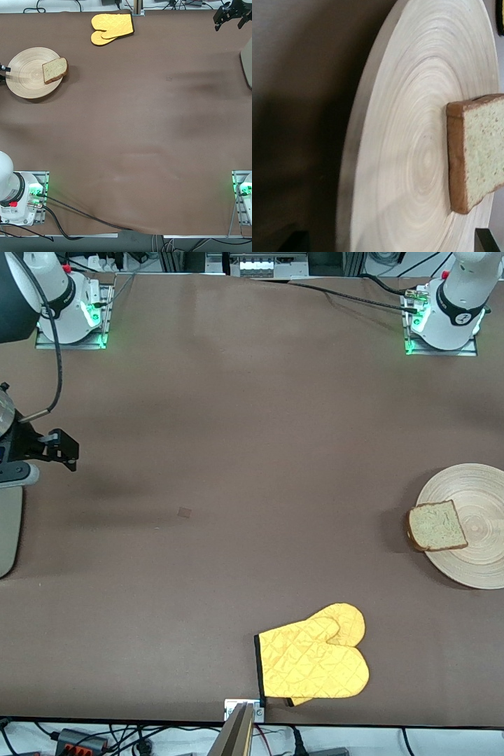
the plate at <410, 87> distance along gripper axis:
60 millimeters
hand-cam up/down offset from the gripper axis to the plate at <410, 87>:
up 82 millimeters
